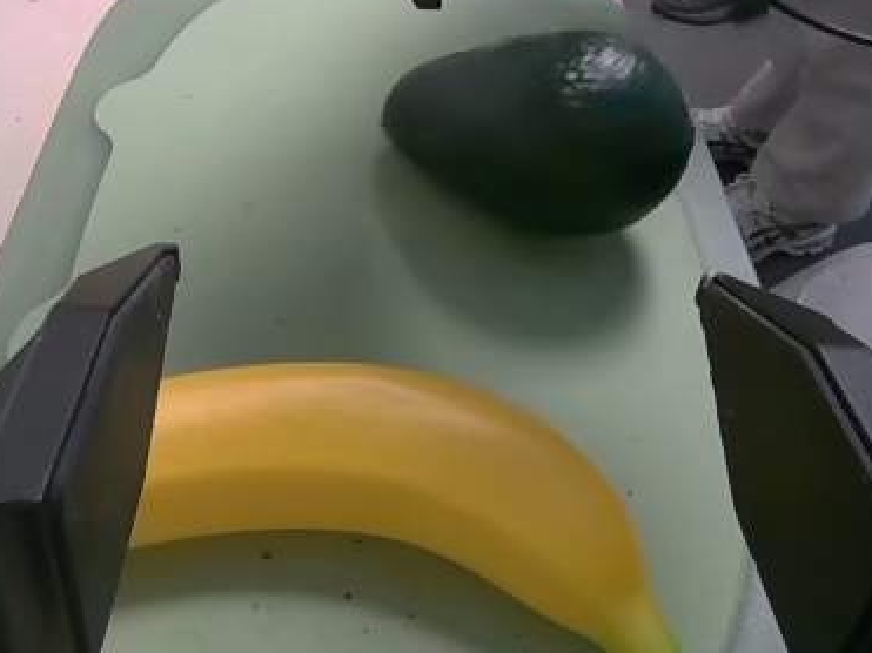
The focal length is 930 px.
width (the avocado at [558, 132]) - 2.3 inches
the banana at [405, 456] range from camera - 7.8 inches
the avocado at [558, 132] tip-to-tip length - 3.6 inches
